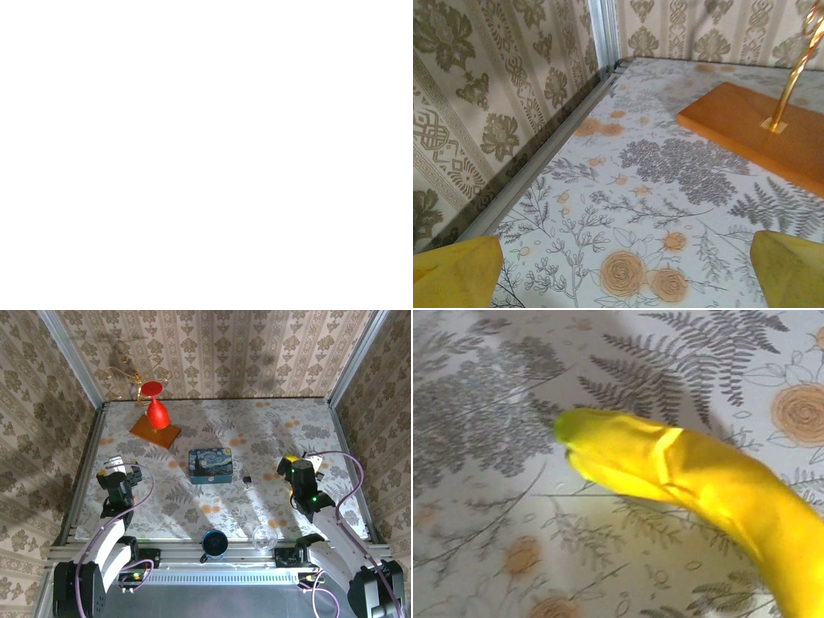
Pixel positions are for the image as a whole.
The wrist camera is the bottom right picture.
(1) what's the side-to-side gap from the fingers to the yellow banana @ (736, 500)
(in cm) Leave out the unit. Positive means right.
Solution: 4.4
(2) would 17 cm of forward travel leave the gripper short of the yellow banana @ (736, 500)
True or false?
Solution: False
